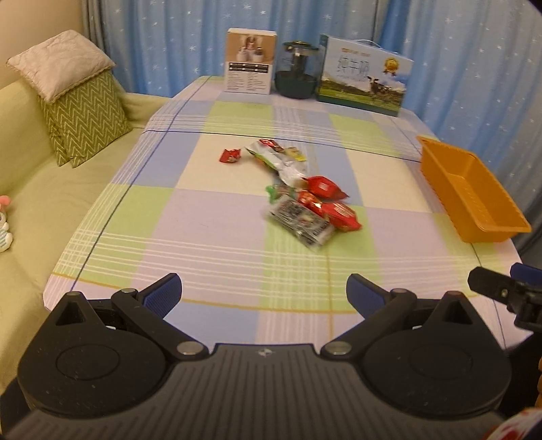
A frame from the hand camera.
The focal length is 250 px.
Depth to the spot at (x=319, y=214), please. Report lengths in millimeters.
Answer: 325 millimeters.
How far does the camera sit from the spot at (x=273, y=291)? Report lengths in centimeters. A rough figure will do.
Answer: 26 centimeters.
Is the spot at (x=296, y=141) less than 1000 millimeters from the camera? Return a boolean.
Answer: True
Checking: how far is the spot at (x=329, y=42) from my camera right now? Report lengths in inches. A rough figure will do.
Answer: 22 inches.
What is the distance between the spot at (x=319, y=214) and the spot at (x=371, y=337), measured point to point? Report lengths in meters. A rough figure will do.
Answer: 0.27 meters.
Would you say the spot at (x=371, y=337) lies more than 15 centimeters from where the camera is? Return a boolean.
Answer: False
